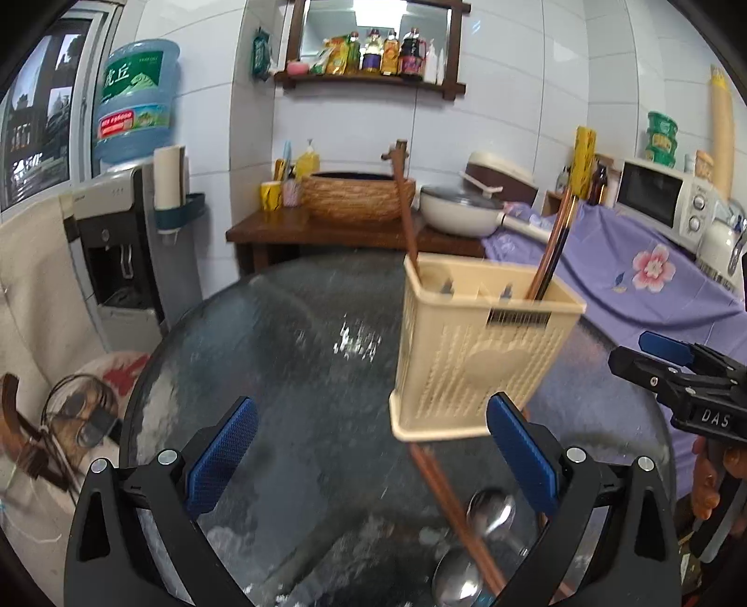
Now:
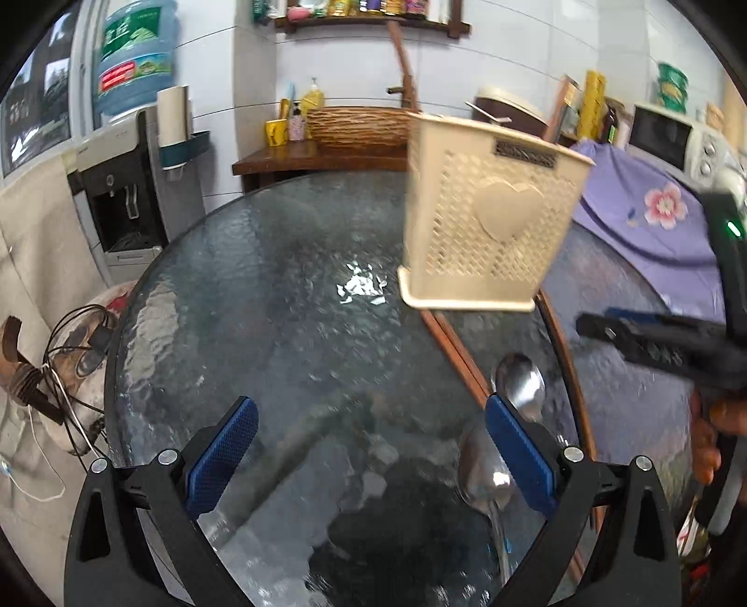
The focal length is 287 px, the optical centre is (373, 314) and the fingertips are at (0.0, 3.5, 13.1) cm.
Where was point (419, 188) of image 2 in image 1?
[414, 346]
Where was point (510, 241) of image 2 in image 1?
[497, 384]
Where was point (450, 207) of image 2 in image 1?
[442, 366]
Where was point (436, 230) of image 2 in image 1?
[427, 384]
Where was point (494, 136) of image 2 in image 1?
[488, 310]
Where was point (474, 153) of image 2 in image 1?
[467, 324]
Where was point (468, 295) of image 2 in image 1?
[454, 426]
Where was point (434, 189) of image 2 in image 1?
[428, 353]
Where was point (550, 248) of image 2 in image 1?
[535, 381]
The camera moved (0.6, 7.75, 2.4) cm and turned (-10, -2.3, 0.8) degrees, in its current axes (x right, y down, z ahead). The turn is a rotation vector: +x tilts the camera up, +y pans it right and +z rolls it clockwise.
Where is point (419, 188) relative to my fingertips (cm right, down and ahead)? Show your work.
Match in image 1: (414, 346)
Lens distortion: too large to triangulate
Depth by eye: about 18.0 cm
Right of the camera: about 3.2 cm
Down from the camera: about -8.6 cm
From the fingertips = (right, down, depth) - fingertips = (3.2, -8.6, 18.0) - (0.0, 3.5, 13.1) = (3.2, -12.1, 4.9) cm
Between the fingers? no
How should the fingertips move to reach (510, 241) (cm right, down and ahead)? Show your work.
Match in image 1: (497, 384)
Lens distortion: too large to triangulate
Depth by eye: about 20.2 cm
Right of the camera: about 10.8 cm
Down from the camera: about -5.7 cm
From the fingertips = (right, down, depth) - fingertips = (10.8, -5.7, 20.2) - (0.0, 3.5, 13.1) = (10.8, -9.2, 7.1) cm
Between the fingers? no
